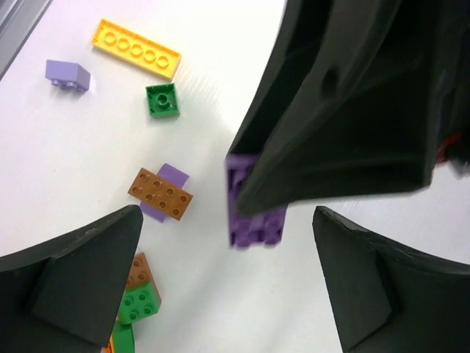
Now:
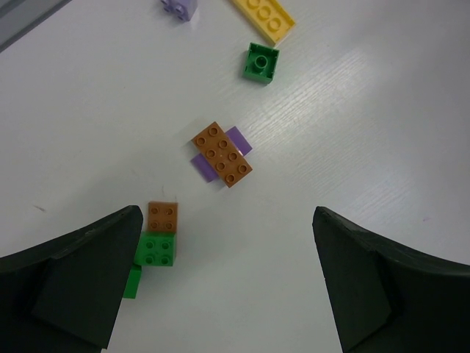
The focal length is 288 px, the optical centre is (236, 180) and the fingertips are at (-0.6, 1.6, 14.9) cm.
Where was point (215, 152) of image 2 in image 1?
[152, 195]
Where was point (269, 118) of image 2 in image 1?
[194, 143]
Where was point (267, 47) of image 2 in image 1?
[162, 84]
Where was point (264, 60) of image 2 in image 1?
[165, 96]
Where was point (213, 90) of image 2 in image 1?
[132, 140]
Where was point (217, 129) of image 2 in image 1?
[146, 173]
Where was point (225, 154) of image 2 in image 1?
[162, 193]
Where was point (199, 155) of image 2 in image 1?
[142, 202]
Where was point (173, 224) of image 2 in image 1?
[145, 273]
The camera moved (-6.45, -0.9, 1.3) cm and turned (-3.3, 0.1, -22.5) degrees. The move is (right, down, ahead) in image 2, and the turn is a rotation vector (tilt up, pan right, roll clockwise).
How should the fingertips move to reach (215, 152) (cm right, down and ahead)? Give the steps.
In image 1: (152, 195)
Lens distortion: small
Corrected for the turn = (152, 195) rotated by (3.3, -0.1, 22.5) degrees = (155, 145)
Shift in x = 155 − 215 = -60 px
Pixels from centre = 155 − 236 = -81 px
Depth = (focal length × move right − pixels from centre × move ahead) ÷ shift = (288 × (-6.45) − (-81) × 1.3) ÷ (-60) = (-1857.6 − (-105.3)) ÷ (-60) = -1752.3 ÷ (-60) = 29.2 cm
Right of the camera = (x − centre x) × depth ÷ focal length = (215 − 236) × 29.2 ÷ 288 = -2.1 cm
Down from the camera = (y − centre y) × depth ÷ focal length = (152 − 180) × 29.2 ÷ 288 = -2.8 cm
Offset = (right, down, depth) − fingertips = (-2.1, -2.8, 29.2) − (-0.6, 1.6, 14.9) = (-1.5, -4.4, 14.3) cm
Would the fingertips close on that exact spot? no
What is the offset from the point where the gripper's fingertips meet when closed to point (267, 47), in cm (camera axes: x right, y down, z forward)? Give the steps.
In image 1: (162, 84)
Lens distortion: small
Corrected for the turn = (162, 84) rotated by (3.3, -0.1, 22.5) degrees = (206, 44)
Shift in x = 206 − 267 = -61 px
Pixels from centre = 206 − 236 = -30 px
Depth = (focal length × move right − pixels from centre × move ahead) ÷ shift = (288 × (-6.45) − (-30) × 1.3) ÷ (-61) = (-1857.6 − (-39)) ÷ (-61) = -1818.6 ÷ (-61) = 29.8 cm
Right of the camera = (x − centre x) × depth ÷ focal length = (267 − 236) × 29.8 ÷ 288 = 3.2 cm
Down from the camera = (y − centre y) × depth ÷ focal length = (47 − 180) × 29.8 ÷ 288 = -13.8 cm
Offset = (right, down, depth) − fingertips = (3.2, -13.8, 29.8) − (-0.6, 1.6, 14.9) = (3.8, -15.4, 14.9) cm
Would the fingertips close on that exact spot? no
